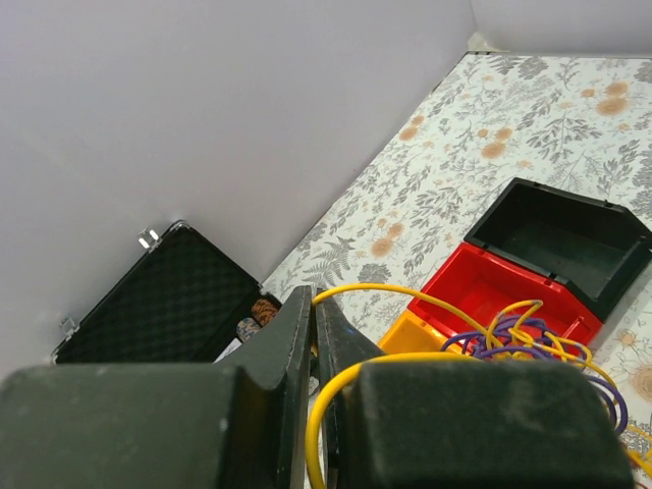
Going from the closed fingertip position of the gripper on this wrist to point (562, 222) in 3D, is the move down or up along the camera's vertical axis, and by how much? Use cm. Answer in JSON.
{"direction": "up", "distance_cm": 5.3}

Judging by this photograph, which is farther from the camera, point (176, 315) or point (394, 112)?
point (394, 112)

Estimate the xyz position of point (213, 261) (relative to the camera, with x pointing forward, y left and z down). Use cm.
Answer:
(69.4, 18.1, 2.3)

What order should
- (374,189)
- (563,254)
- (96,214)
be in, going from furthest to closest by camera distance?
1. (374,189)
2. (96,214)
3. (563,254)

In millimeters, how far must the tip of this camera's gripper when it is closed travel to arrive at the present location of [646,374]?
460

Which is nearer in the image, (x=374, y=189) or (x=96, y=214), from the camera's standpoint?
(x=96, y=214)

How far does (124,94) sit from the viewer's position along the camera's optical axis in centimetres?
55.6

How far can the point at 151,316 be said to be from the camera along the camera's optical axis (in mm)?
669

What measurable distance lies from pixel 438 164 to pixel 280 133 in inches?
11.87

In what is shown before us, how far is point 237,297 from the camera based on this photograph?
0.74 m

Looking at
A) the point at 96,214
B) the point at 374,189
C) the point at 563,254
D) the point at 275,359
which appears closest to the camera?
the point at 275,359

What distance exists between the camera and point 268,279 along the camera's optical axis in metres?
0.82

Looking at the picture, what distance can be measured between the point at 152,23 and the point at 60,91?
0.15 m

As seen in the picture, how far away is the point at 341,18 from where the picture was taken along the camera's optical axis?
2.321 ft

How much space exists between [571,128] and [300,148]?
0.46 m

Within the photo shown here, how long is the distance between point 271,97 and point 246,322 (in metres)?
0.40

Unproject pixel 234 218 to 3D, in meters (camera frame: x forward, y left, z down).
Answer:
(0.731, 0.152, -0.054)

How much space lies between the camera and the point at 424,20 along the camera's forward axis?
2.681ft

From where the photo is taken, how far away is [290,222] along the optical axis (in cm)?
80.9

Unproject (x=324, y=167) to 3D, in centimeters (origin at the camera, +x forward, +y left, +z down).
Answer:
(80.8, -1.3, -16.3)

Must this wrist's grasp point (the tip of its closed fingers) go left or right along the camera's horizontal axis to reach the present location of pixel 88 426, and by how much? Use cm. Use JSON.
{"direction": "left", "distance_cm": 1.6}

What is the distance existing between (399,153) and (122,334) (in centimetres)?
62.4

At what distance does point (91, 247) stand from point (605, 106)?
0.84 meters

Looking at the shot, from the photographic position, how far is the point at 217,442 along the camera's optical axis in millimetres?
37

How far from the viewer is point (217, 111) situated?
64.0 centimetres

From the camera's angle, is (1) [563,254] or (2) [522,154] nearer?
(1) [563,254]

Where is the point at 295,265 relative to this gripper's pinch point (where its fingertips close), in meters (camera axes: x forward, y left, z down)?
(0.654, 0.043, 0.016)
